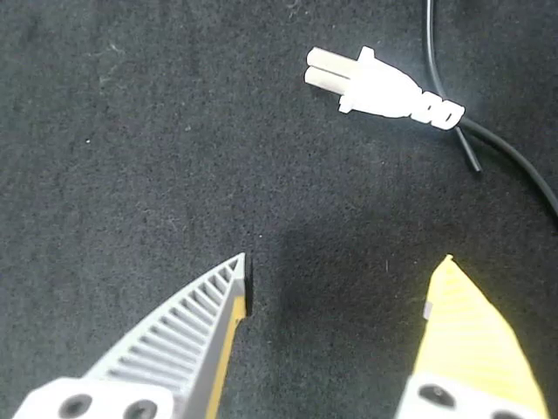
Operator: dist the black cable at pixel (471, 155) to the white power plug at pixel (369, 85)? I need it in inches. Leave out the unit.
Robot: 1.8
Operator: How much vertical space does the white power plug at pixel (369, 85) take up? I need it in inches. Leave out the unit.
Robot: 0.8
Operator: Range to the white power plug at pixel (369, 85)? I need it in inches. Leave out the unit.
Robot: 5.1
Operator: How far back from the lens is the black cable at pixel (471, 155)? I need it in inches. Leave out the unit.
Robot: 5.5
